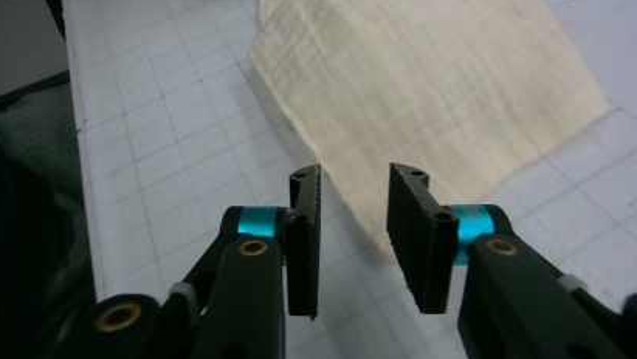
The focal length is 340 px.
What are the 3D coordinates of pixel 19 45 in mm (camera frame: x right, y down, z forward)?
(-1273, -571, 1436)

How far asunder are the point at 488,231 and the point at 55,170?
13.33 inches

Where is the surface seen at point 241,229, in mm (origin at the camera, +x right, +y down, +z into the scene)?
(-18, 12, 79)

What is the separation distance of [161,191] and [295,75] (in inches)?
3.55

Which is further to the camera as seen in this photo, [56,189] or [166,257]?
[56,189]

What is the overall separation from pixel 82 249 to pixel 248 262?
0.261 m

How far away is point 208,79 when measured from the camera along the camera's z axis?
0.197 m

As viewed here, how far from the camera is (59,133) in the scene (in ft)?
0.970

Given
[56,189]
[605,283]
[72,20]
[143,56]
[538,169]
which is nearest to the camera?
[605,283]

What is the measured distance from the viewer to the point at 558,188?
134mm

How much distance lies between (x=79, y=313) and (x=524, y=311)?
287 millimetres

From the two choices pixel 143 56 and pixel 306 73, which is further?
pixel 143 56

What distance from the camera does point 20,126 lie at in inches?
11.73

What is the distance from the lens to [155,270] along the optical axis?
5.47 inches

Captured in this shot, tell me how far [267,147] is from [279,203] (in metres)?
0.032

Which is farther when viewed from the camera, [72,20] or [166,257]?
[72,20]

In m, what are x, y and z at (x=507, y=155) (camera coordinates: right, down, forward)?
(0.082, -0.010, 0.145)

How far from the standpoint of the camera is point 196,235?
14.5 centimetres

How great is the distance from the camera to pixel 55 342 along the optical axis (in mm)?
224

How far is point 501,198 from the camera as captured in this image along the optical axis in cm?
13.5

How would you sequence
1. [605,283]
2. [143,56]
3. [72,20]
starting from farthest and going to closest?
[72,20], [143,56], [605,283]

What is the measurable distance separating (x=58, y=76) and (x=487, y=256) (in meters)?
1.660

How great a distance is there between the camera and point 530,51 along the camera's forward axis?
0.562ft
